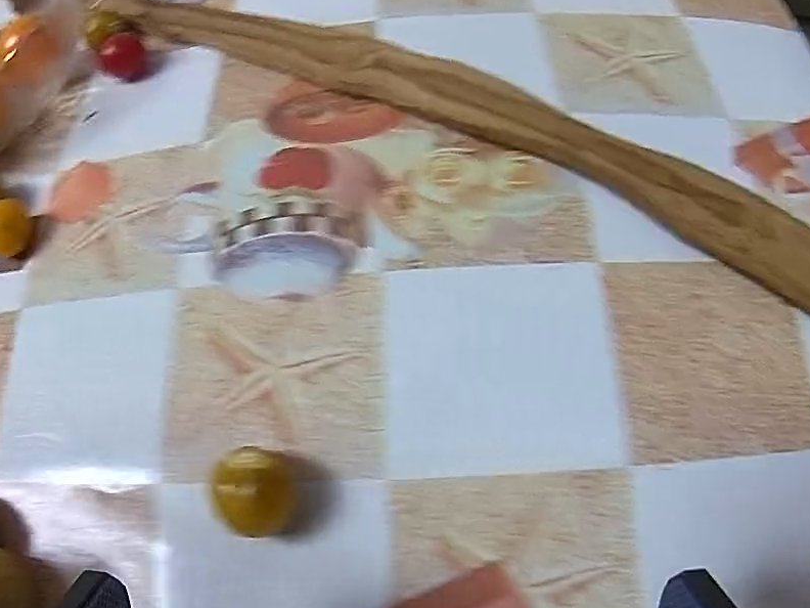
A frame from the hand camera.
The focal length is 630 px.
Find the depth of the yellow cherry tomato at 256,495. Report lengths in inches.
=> 5.9 inches
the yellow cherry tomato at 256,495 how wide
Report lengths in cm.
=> 2.2 centimetres
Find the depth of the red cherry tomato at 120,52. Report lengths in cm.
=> 22.0 centimetres
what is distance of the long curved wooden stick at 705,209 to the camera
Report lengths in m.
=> 0.173 metres
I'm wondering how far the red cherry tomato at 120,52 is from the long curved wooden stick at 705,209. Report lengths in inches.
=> 9.3 inches
